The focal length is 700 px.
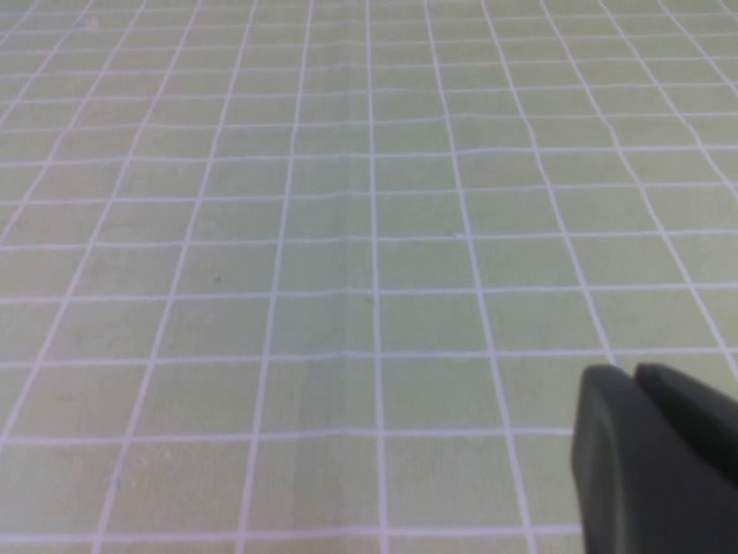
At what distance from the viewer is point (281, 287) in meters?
0.332

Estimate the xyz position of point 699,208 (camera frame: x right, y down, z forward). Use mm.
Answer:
(172, -43, 365)

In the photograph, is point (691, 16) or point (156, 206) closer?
point (156, 206)

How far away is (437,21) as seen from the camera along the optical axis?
550 millimetres

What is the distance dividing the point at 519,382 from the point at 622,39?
34.3 cm

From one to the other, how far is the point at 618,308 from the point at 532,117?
0.171m

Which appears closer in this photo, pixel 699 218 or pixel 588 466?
pixel 588 466

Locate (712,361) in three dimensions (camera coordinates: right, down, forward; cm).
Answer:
(14.2, 2.9, 29.0)

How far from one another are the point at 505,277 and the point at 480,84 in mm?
195

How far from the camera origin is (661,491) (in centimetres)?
7.6

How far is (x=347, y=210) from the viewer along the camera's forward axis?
1.230 ft

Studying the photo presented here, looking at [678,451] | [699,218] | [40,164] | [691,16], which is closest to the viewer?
[678,451]

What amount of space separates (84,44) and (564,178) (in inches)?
15.15

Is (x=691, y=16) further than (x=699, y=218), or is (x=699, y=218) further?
(x=691, y=16)

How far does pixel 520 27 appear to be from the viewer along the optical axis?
53.8 centimetres

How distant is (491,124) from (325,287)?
175 millimetres

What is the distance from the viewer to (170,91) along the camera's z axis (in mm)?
481

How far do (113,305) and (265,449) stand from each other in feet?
0.375

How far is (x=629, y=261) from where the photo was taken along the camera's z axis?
1.105 ft

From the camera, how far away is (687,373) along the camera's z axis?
0.286 m

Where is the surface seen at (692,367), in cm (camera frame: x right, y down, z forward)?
(13.3, 3.1, 28.8)

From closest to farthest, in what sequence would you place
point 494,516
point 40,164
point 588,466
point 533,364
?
1. point 588,466
2. point 494,516
3. point 533,364
4. point 40,164

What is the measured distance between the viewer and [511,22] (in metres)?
0.544
